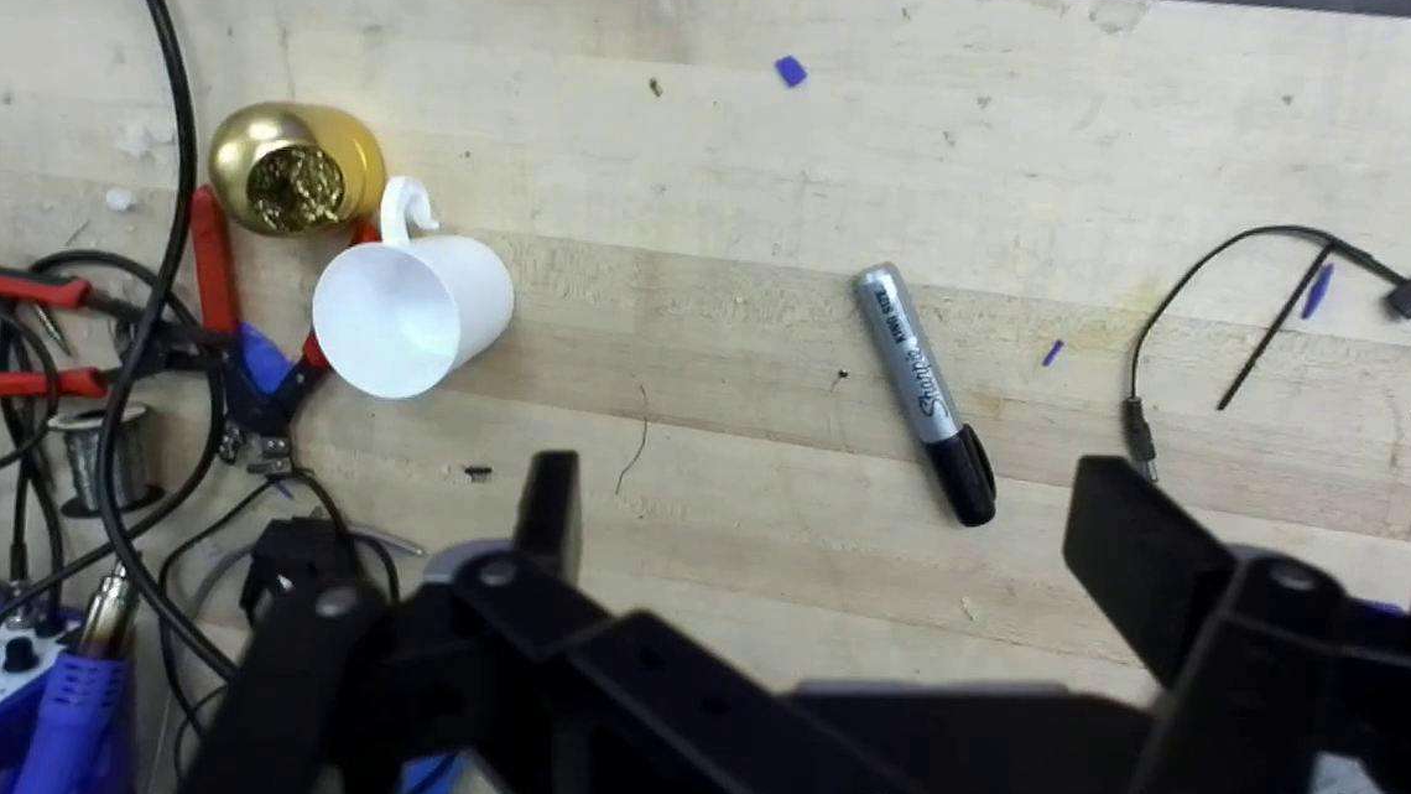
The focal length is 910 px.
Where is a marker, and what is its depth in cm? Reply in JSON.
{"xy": [921, 392], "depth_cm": 43.6}
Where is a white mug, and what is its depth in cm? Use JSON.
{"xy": [414, 316], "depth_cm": 42.4}
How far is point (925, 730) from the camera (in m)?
0.090
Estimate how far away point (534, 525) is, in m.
0.129
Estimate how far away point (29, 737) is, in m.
0.518
